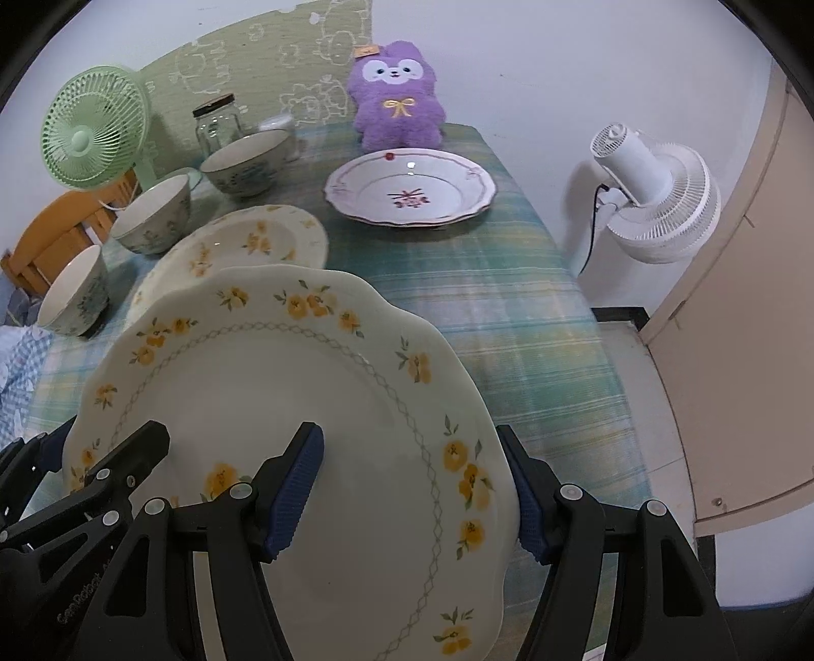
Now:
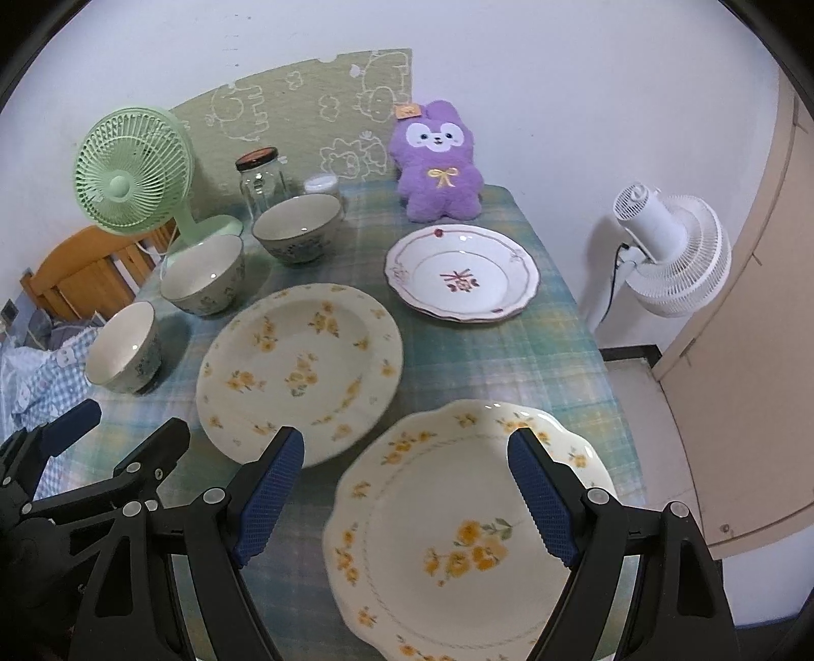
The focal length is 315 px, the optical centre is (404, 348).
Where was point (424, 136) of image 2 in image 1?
[380, 71]
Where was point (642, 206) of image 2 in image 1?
[620, 142]
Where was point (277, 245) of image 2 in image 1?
[220, 176]
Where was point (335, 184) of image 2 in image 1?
[290, 123]
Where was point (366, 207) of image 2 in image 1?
[324, 146]
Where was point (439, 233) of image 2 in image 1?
[390, 156]
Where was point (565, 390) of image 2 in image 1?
[528, 305]
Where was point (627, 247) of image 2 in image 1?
[607, 188]
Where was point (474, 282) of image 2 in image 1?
[424, 200]
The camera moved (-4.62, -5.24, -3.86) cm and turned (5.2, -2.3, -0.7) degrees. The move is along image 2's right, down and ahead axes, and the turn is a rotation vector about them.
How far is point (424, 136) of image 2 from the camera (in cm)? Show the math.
In image 1: (380, 71)
Lens distortion: too large to triangulate
Depth by eye: about 40.1 cm
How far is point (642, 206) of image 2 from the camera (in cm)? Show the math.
In image 1: (620, 142)
Lens distortion: too large to triangulate
Depth by eye: about 39.3 cm
